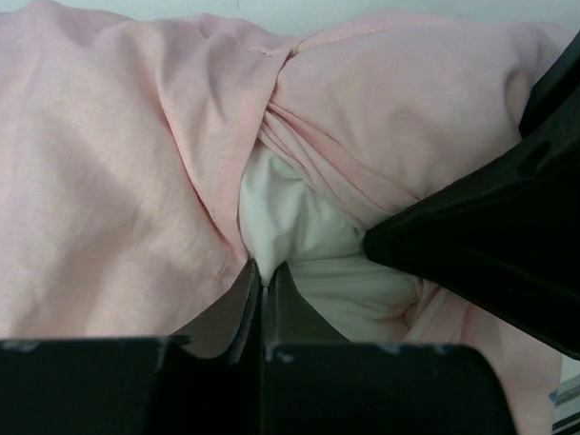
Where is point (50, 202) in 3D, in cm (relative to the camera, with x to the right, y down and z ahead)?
(-9.6, -0.6, 14.8)

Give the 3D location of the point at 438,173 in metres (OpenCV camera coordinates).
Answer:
(0.049, -0.015, 0.126)

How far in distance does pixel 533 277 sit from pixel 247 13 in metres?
0.220

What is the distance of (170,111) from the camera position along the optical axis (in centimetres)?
14.6

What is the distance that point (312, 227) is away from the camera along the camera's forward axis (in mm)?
139

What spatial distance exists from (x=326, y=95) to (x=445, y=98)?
4.1 cm

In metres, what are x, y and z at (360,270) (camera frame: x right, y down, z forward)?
(0.027, 0.021, 0.148)

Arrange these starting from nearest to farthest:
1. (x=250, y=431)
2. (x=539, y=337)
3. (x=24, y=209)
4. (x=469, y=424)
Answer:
(x=469, y=424) → (x=250, y=431) → (x=539, y=337) → (x=24, y=209)

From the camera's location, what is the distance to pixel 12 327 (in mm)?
140

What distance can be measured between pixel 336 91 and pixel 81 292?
127mm

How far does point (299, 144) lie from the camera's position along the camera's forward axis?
0.138 metres

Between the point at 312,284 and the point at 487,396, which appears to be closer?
the point at 487,396

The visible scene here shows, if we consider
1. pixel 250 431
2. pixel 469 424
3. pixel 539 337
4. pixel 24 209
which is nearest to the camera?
pixel 469 424

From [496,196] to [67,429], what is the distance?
3.74 inches

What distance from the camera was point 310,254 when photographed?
14.2cm

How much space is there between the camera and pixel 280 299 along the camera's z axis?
10.1 centimetres

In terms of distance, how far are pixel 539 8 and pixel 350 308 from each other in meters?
0.221

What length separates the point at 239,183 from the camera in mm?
137

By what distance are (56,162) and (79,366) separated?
0.148m

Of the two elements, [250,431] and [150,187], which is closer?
[250,431]

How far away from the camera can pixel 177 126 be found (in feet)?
0.474

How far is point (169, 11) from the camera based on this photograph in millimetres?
246

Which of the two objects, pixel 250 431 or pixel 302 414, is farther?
pixel 250 431
